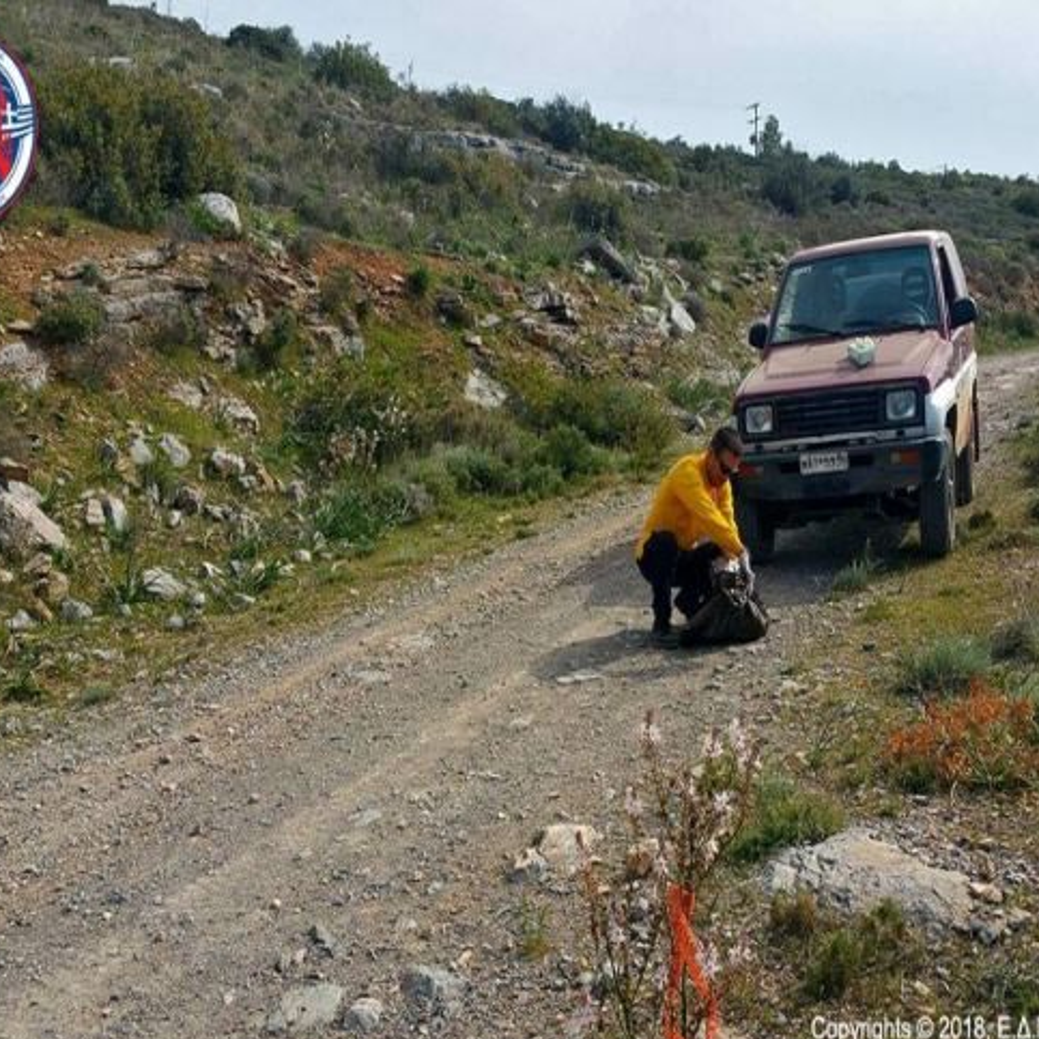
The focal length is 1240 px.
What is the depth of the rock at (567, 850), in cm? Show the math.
Endpoints: (534, 846), (595, 846)
True span ≈ 25.5 cm
Span in pixels = 595 - 534 = 61 px
Distance = focal length × true span / span in pixels = 1240 × 25.5 / 61 = 518.4 cm
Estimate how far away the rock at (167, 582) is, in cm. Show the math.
Endpoints: (141, 575), (187, 595)
True span ≈ 39.4 cm
Span in pixels = √((187 - 141)² + (595 - 575)²) = 50 px
Distance = focal length × true span / span in pixels = 1240 × 39.4 / 50 = 977.1 cm
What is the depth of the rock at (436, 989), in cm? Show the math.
Endpoints: (400, 989), (464, 989)
True span ≈ 22.2 cm
Span in pixels = 464 - 400 = 64 px
Distance = focal length × true span / span in pixels = 1240 × 22.2 / 64 = 430.1 cm
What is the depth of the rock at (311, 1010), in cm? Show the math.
Endpoints: (272, 1010), (341, 1010)
True span ≈ 24.0 cm
Span in pixels = 341 - 272 = 69 px
Distance = focal length × true span / span in pixels = 1240 × 24.0 / 69 = 431.3 cm
